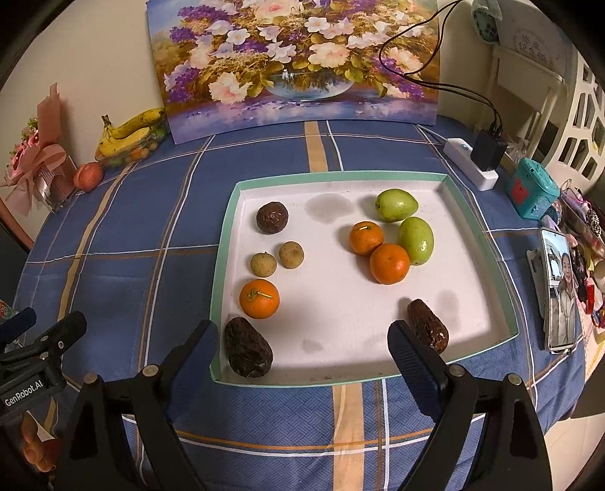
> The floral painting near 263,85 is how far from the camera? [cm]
Looks like 35.4 centimeters.
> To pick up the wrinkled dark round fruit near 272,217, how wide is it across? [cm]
My estimate is 3.6 centimeters.
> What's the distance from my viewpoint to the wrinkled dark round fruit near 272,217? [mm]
The camera is 242 millimeters from the wrinkled dark round fruit near 272,217.
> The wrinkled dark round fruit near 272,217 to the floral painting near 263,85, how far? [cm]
The distance is about 31.6 centimeters.
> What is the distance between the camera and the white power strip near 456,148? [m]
It's about 0.312 meters away.
